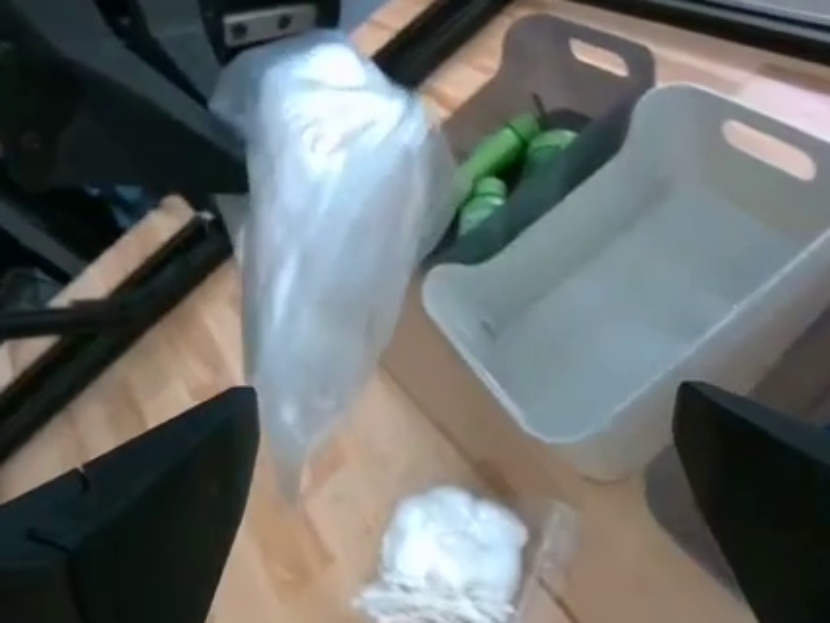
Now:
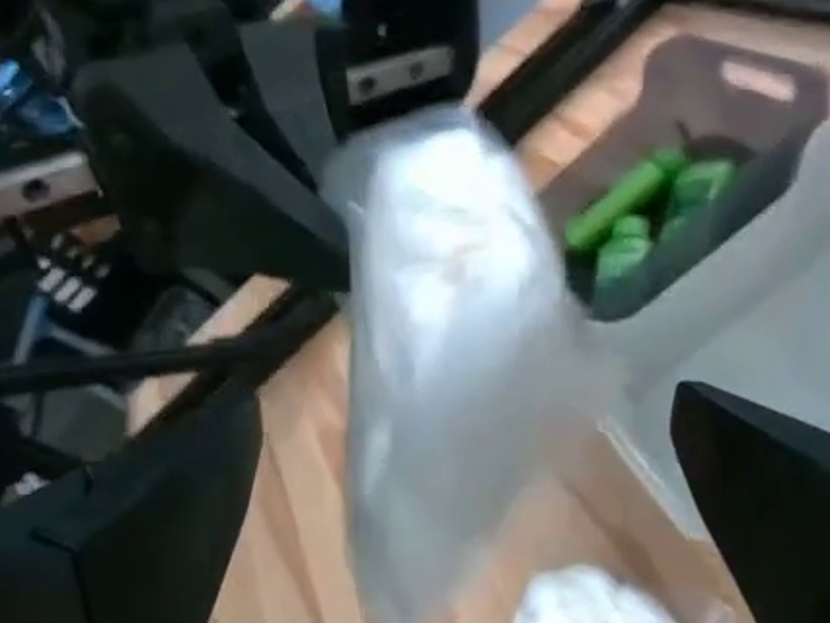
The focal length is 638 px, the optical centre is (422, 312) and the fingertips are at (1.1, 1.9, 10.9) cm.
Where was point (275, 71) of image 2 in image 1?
[159, 1]
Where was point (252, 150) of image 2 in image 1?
[141, 68]
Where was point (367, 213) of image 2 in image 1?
[263, 119]
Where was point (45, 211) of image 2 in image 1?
out of view
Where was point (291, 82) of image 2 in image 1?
[174, 13]
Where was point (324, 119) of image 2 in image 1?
[208, 50]
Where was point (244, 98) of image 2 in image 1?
[127, 29]
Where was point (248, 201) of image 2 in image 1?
[140, 111]
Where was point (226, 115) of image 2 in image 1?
[113, 38]
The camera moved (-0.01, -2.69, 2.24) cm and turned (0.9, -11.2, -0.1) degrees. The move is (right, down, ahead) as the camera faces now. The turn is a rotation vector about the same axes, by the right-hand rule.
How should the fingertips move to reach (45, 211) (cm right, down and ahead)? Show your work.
Same point in image 1: out of view, so can't triangulate
Estimated depth ≈ 16.7 cm
Right of the camera = (x − centre x) × depth ÷ focal length = (45 − 422) × 16.7 ÷ 638 = -9.9 cm
Down from the camera = (y − centre y) × depth ÷ focal length = (211 − 312) × 16.7 ÷ 638 = -2.6 cm
From the fingertips = (right, down, depth) − fingertips = (-9.9, -2.6, 16.7) − (1.1, 1.9, 10.9) = (-11.0, -4.5, 5.8) cm
If I closed now, would that point be between the fingertips? no
